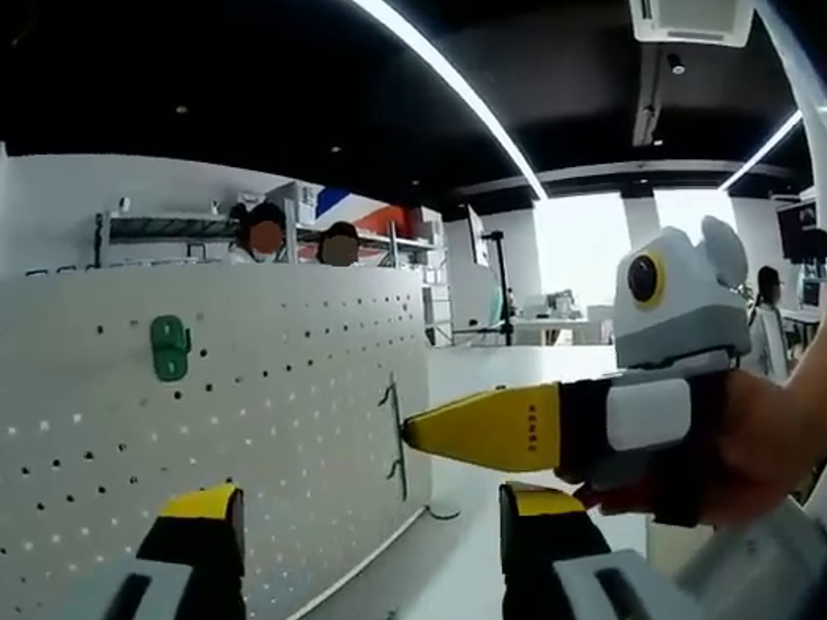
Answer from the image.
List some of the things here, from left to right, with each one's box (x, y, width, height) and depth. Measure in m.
- metal shelving rack: [92, 202, 344, 66], 1.663 m
- green plastic holder: [150, 314, 41, 68], 0.197 m
- black monitor: [467, 205, 22, 63], 1.917 m
- black tripod: [483, 230, 32, 117], 2.120 m
- white desk: [513, 317, 82, 28], 3.608 m

